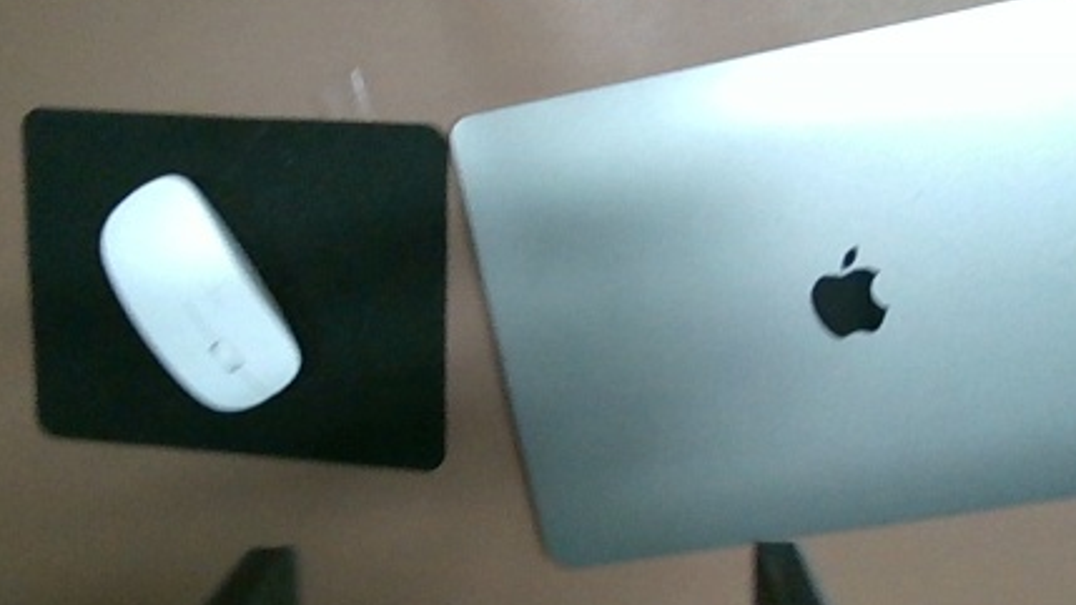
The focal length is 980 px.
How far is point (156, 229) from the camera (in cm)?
43.2
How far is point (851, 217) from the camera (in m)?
0.409
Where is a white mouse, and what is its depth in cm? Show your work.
Position in the image: (196, 330)
Edge pixels: (127, 197), (262, 400)
Span in pixels = √((262 − 127)² + (400 − 197)²) = 244 px
Actual span ≈ 11.0 cm
Depth = focal length × actual span ÷ span in pixels = 980 × 11.0 ÷ 244 = 44.2 cm
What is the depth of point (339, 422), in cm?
45.6
